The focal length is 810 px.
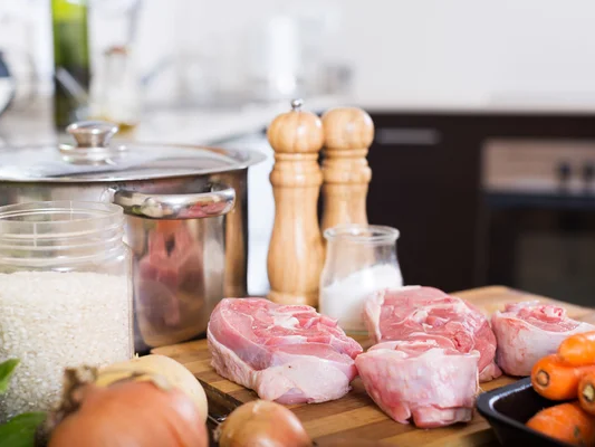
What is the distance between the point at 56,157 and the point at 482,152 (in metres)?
2.52

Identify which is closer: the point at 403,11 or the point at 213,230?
the point at 213,230

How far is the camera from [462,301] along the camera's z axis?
100 centimetres

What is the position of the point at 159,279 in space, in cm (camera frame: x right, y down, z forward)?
(-16, 6, 91)

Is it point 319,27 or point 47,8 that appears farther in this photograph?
point 319,27

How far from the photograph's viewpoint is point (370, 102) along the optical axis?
378 centimetres

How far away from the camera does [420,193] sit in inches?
132

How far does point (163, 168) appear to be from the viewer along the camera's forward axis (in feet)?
3.11

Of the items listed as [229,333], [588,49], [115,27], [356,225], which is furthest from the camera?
[588,49]

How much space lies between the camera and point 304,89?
12.6 feet

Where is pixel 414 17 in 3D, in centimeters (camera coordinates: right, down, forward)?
(57, -100, 395)

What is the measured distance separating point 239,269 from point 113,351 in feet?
0.96

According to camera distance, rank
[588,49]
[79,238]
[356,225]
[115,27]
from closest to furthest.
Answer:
[79,238], [356,225], [115,27], [588,49]

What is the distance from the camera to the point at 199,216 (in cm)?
89

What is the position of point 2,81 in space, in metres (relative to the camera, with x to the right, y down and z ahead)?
(-0.73, -0.35, 2.01)

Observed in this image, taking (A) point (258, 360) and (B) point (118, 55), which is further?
(B) point (118, 55)

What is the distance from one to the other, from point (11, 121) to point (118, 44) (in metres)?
0.94

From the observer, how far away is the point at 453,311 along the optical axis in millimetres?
948

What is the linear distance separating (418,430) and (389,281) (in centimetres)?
34

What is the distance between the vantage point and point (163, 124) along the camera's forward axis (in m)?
2.50

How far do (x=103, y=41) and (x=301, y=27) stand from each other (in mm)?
1217

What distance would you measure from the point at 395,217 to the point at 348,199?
2.26 m

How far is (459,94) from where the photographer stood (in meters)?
3.98
